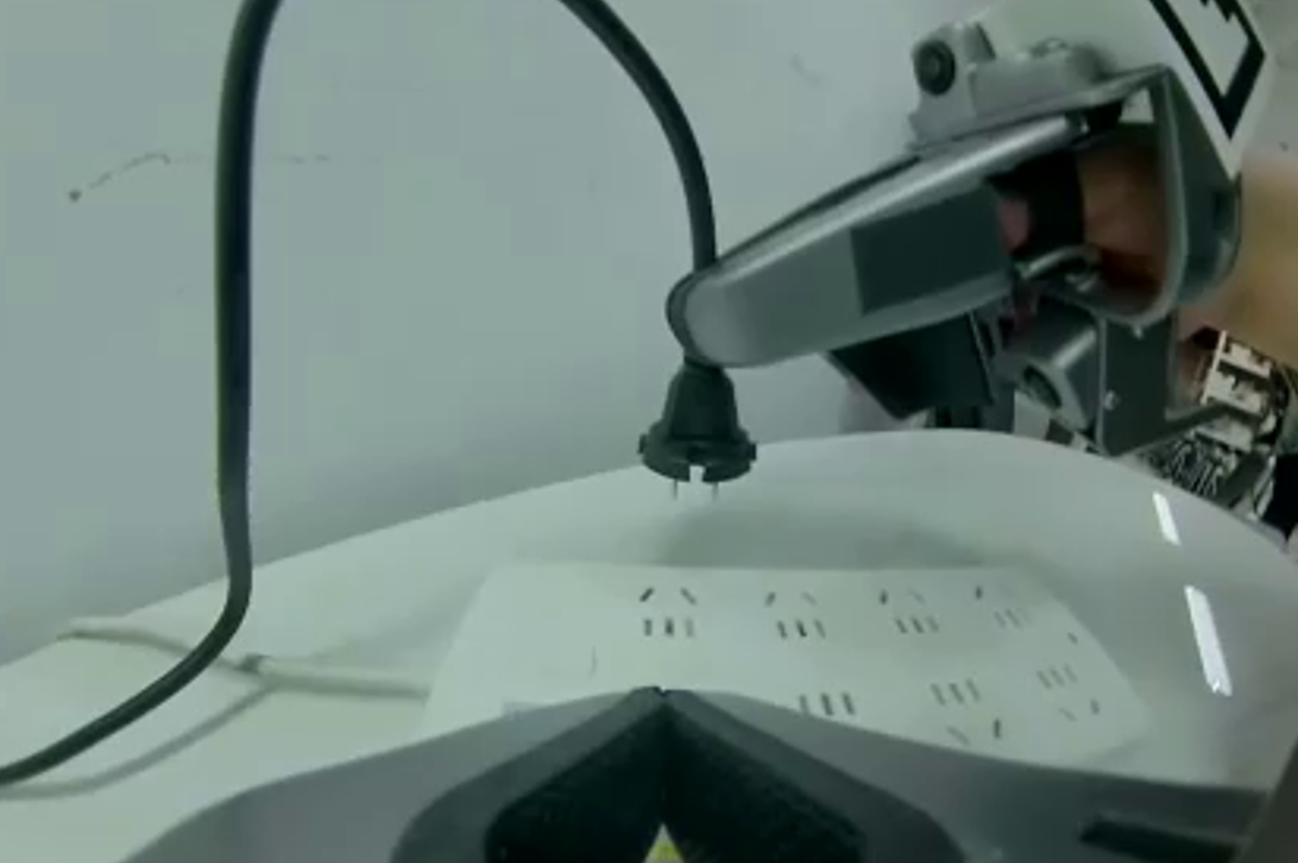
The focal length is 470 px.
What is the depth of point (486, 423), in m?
0.279
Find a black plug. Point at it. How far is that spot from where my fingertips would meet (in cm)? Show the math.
Where the fingertips would meet: pixel (697, 674), depth ≈ 11.0 cm
Black plug: pixel (697, 433), depth ≈ 13.7 cm
Forward = object depth - fingertip depth = 13.7 - 11.0 = 2.7 cm
Right of the fingertips ≈ 0.2 cm
Down from the fingertips ≈ -6.0 cm
Distance = √(forward² + right² + down²) = √(2.7² + 0.2² + (-6.0)²) = 6.6 cm
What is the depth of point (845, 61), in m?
0.437
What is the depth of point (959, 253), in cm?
9.3
